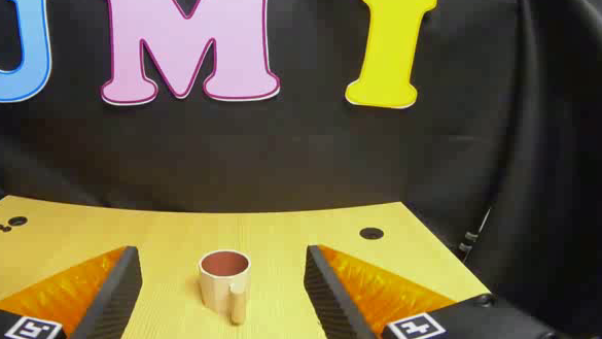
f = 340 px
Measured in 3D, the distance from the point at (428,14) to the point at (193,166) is 56.7cm.
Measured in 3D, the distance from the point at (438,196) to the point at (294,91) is 50.2cm.
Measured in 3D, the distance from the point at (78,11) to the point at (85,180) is 40.1cm.
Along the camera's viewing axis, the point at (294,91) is 57.6cm out.
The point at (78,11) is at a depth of 40.7cm.
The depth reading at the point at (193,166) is 62.2cm.
